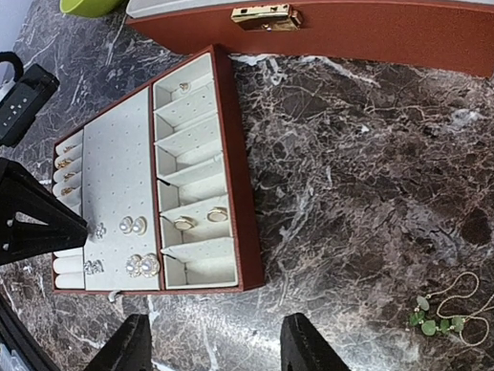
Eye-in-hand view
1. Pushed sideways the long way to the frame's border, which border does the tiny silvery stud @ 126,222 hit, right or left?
right
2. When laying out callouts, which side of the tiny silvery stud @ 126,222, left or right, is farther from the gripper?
left
